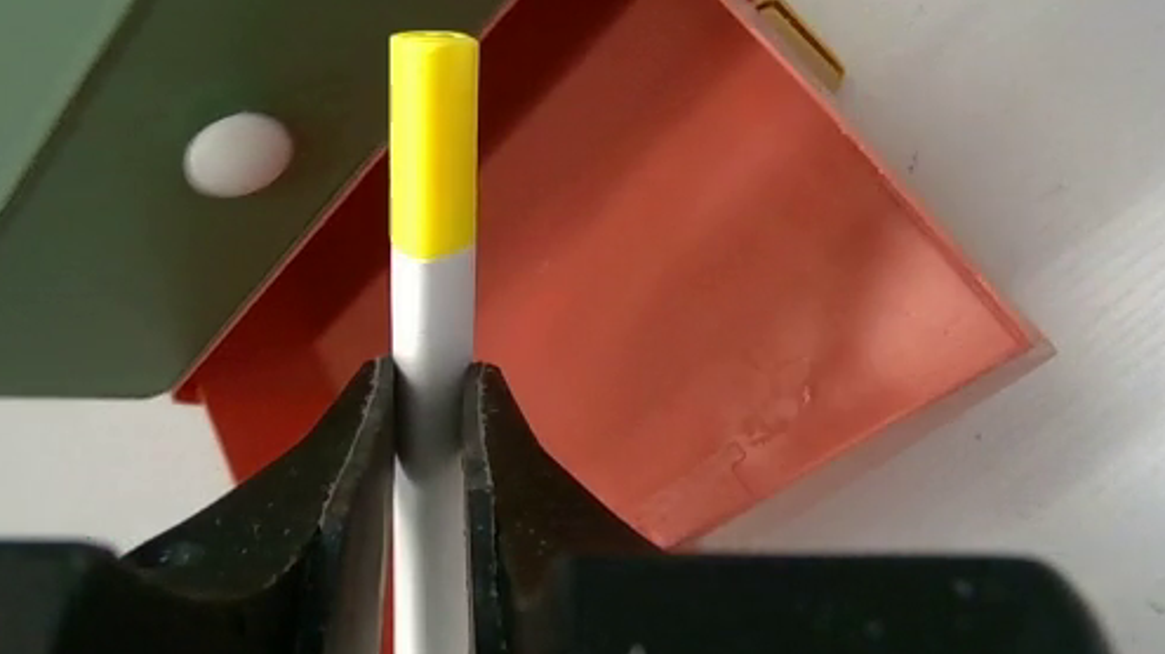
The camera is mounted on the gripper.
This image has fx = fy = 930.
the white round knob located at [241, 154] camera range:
188 mm
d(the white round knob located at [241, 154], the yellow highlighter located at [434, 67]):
77 mm
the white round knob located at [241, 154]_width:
21 mm
